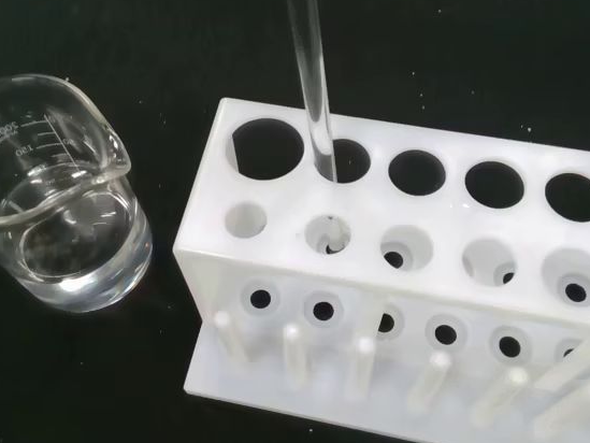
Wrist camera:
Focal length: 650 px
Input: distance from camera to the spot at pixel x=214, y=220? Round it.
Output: 24 centimeters or so.
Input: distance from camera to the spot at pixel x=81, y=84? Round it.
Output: 38 centimeters or so.
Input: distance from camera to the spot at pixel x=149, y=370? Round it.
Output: 30 centimeters or so.
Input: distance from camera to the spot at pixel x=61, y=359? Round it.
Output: 31 centimeters or so.
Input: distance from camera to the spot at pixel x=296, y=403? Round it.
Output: 29 centimeters or so.
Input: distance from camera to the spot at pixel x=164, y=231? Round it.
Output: 33 centimeters or so.
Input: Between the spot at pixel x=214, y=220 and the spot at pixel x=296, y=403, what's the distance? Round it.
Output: Looks like 10 centimeters.
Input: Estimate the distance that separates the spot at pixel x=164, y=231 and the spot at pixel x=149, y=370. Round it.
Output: It's about 7 centimeters.
